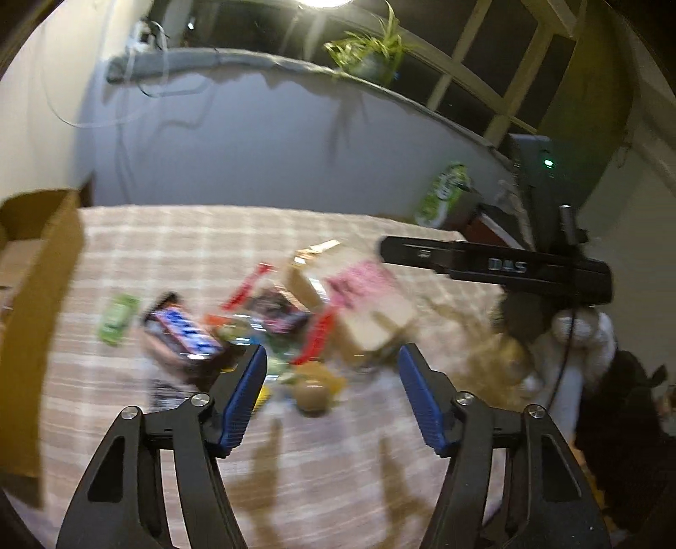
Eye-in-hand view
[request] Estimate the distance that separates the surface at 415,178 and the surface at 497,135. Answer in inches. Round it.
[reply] 61 inches
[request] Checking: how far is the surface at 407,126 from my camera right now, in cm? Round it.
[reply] 69 centimetres
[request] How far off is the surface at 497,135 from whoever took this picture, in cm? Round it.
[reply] 161 centimetres
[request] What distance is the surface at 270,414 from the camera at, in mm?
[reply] 161 millimetres
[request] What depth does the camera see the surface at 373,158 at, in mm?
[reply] 759 millimetres
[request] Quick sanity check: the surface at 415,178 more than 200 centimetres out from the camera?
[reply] no
